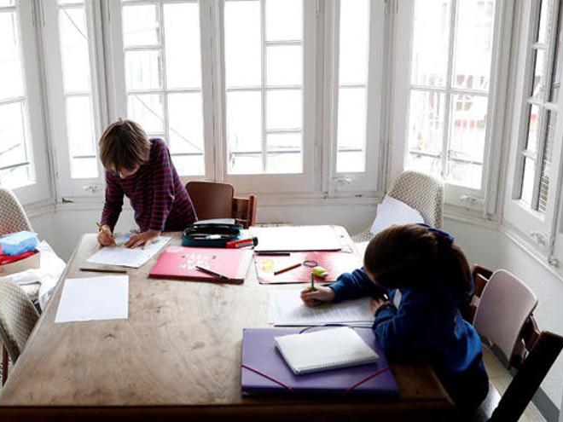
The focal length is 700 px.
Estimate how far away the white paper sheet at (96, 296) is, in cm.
261.1
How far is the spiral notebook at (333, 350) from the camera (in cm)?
208.4
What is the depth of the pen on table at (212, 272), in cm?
279.7
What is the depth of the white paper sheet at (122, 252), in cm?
305.5
